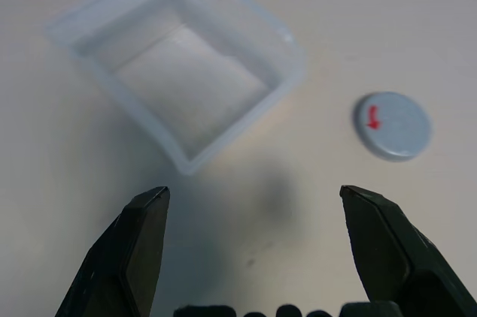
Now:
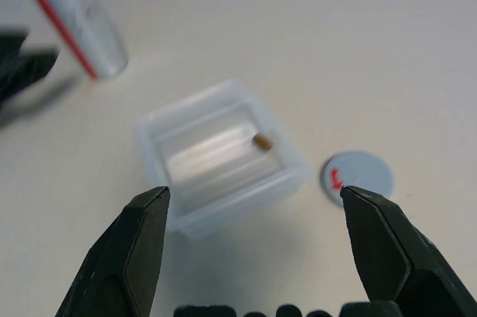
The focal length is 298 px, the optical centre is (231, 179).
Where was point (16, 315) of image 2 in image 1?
out of view
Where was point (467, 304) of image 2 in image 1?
on the gripper
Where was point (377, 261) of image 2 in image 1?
on the gripper
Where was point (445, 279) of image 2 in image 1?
on the gripper
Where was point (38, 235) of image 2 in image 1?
out of view
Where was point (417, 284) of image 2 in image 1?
on the gripper
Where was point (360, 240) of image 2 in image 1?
on the gripper
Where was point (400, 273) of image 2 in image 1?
on the gripper
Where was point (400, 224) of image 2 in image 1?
on the gripper
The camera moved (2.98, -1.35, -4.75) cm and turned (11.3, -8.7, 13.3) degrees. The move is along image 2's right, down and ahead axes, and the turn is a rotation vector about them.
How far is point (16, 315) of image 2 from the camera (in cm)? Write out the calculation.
Same point in image 1: out of view, so can't triangulate
Depth by eye ≈ 22.7 cm
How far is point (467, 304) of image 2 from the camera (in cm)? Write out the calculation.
Same point in image 1: it moves with the camera, so can't triangulate
Depth by eye ≈ 6.6 cm
